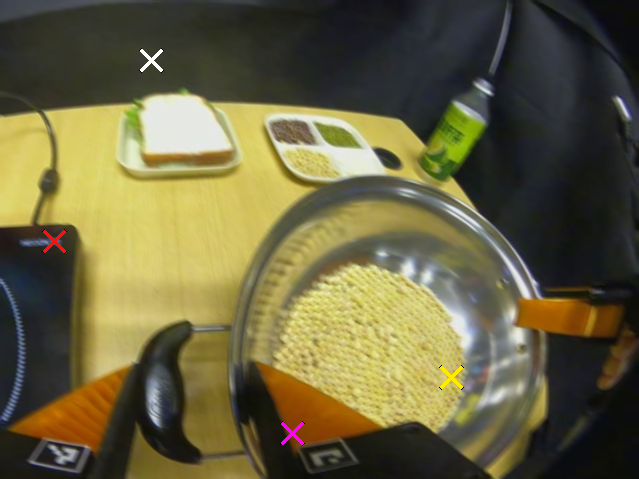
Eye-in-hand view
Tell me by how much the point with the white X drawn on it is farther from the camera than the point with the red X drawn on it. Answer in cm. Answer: about 21.2 cm
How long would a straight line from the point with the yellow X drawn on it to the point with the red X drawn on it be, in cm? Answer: about 35.5 cm
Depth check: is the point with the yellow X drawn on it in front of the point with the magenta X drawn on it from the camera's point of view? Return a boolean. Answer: false
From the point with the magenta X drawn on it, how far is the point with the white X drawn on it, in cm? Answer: about 55.7 cm
